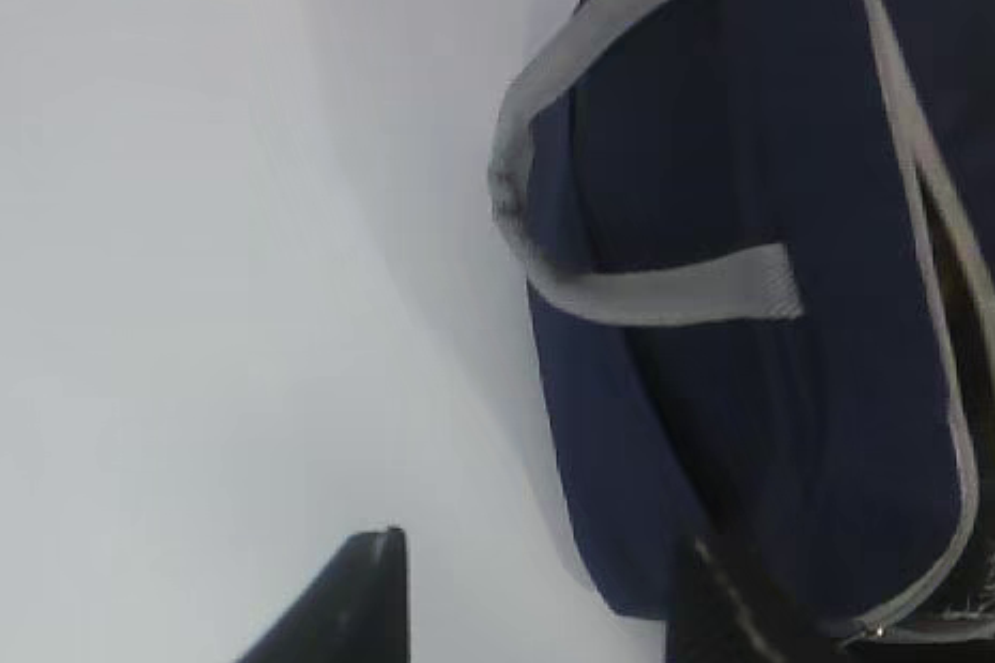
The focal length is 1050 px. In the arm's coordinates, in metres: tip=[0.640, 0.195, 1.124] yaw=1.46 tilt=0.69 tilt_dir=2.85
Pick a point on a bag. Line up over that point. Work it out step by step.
Bag: pixel (829, 208)
Going straight down, the gripper lands at: (415, 649)
Offset right in the picture ≈ 0.075 m
Offset up in the picture ≈ 0.089 m
Picture right, in the arm's axes = (cos(yaw), sin(yaw)) = (cos(1.46), sin(1.46)) = (0.111, 0.994)
Picture up, in the arm's axes = (-sin(yaw), cos(yaw)) = (-0.994, 0.111)
Move = offset right * picture right + offset up * picture up = 0.075 * (0.111, 0.994) + 0.089 * (-0.994, 0.111) = (-0.080, 0.084) m
New position = tip + move = (0.640, 0.195) + (-0.080, 0.084) = (0.560, 0.279) m
Length of the move = sqrt((-0.080)^2 + 0.084^2) = 0.116 m
Already lined up (within 0.02 m)? 0.116 >= 0.02, so no
